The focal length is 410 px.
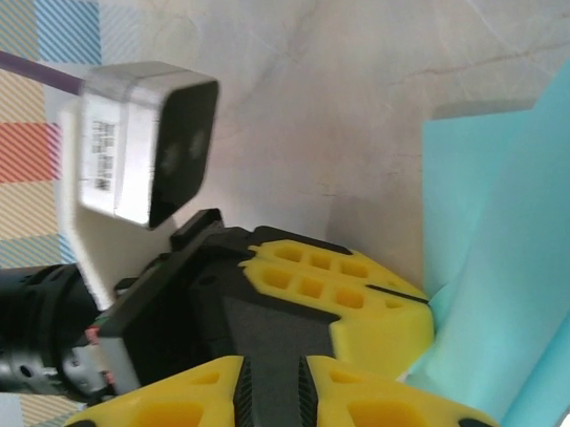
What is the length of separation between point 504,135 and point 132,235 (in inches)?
4.78

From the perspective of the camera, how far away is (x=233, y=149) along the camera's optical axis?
25.7cm

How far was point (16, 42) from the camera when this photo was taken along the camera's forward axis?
56.0 cm

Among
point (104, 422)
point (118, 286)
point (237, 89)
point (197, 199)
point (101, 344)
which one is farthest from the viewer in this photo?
point (197, 199)

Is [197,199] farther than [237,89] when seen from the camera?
Yes

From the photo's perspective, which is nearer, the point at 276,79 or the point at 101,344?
the point at 101,344

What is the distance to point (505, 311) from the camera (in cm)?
11.7

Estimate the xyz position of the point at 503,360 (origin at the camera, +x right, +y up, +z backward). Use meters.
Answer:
(0.062, -0.042, -0.118)

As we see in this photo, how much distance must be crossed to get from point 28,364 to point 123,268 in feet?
0.196

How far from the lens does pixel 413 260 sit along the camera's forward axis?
149 mm

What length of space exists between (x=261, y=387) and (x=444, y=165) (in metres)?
0.093

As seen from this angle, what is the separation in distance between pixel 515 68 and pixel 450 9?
2.9 cm

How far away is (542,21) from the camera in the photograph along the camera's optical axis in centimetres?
10.7

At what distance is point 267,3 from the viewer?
0.209 m

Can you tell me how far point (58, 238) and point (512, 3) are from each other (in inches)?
27.25

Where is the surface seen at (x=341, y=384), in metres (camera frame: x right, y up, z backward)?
(0.010, -0.031, -0.074)

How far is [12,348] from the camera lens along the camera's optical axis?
153 millimetres

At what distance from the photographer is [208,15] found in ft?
0.876

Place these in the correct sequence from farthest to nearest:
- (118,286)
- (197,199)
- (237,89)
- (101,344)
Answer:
(197,199) → (237,89) → (118,286) → (101,344)

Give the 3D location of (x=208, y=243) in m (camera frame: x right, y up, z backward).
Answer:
(-0.028, -0.011, -0.151)

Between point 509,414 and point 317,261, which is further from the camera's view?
point 317,261

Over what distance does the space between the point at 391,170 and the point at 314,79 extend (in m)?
0.060

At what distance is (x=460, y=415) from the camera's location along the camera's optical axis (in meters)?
0.063
